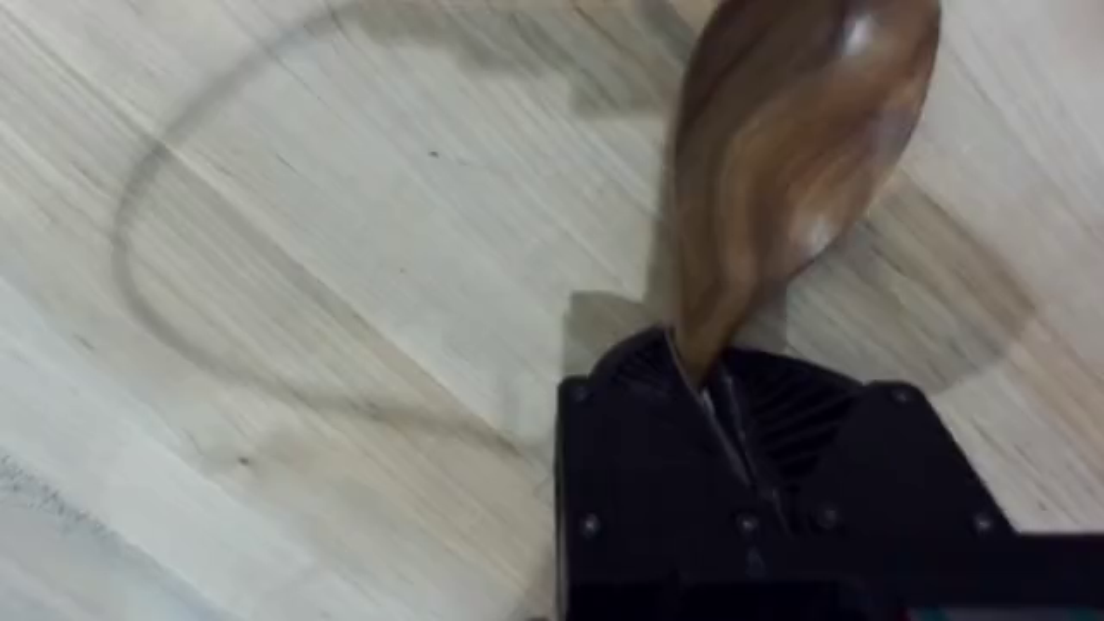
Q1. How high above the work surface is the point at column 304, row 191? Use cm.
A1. 0.0 cm.

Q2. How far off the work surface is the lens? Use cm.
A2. 20.1 cm.

